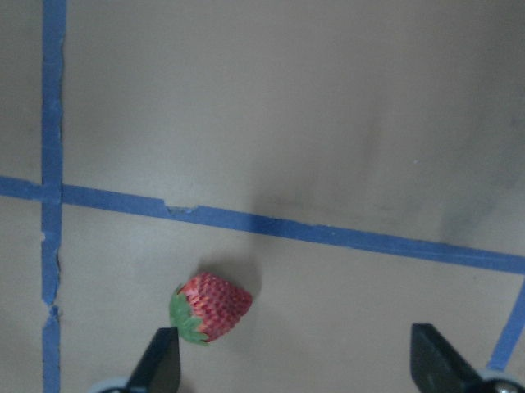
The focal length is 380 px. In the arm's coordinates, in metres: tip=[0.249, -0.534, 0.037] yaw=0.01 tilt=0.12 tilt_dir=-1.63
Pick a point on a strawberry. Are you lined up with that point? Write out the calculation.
Strawberry: pixel (208, 306)
Spot straight below the gripper: (288, 294)
Error right in the image ~ -0.036 m
Error up in the image ~ 0.007 m (measured in the arm's xy plane; from this camera angle, the point appears below the landing spot)
Image right, in the arm's axes = (cos(yaw), sin(yaw)) = (cos(0.01), sin(0.01)) = (1.000, 0.010)
Image up, in the arm's axes = (-sin(yaw), cos(yaw)) = (-0.010, 1.000)
Move = error right * image right + error up * image up = -0.036 * (1.000, 0.010) + 0.007 * (-0.010, 1.000) = (-0.036, 0.007) m
Target = tip + move = (0.249, -0.534) + (-0.036, 0.007) = (0.213, -0.527) m
Distance to move = sqrt((-0.036)**2 + 0.007**2) = 0.037 m
Lined up (within 0.02 m)? 0.037 >= 0.02, so no
